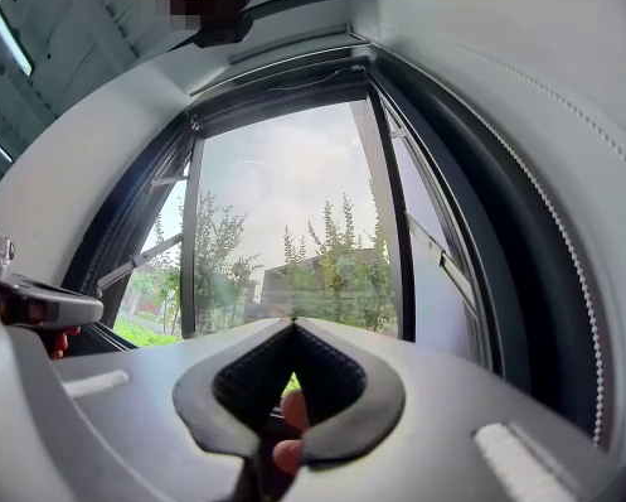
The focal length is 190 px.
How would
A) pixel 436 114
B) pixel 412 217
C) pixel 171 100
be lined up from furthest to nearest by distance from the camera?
pixel 171 100 > pixel 412 217 > pixel 436 114

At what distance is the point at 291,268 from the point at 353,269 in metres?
0.165

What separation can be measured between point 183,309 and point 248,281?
268 mm

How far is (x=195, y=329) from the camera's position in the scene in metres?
0.573

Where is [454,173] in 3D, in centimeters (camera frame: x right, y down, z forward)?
(16.8, -8.5, 18.8)

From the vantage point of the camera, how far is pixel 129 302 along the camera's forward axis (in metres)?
0.384

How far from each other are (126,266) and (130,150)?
334 millimetres

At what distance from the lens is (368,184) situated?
0.493 metres

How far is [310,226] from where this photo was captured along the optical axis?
1.705ft

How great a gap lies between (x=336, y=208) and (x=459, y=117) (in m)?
0.353

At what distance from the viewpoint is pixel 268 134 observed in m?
0.563

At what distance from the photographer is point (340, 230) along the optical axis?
1.650 ft

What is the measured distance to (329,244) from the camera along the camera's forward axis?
1.665 feet

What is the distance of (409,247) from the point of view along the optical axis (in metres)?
0.426

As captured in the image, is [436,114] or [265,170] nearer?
[436,114]

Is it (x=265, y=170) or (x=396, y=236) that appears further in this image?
(x=265, y=170)

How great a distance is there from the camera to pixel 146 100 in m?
0.363

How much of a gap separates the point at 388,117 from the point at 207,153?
2.104 ft

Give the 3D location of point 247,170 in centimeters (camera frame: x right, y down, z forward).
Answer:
(-21.4, -26.1, 56.7)

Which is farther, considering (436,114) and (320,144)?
(320,144)

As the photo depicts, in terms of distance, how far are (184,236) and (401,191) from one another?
0.671 m

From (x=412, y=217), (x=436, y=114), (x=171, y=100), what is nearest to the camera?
(x=436, y=114)

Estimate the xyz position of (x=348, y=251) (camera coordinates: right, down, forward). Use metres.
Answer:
(0.092, 0.002, 0.496)
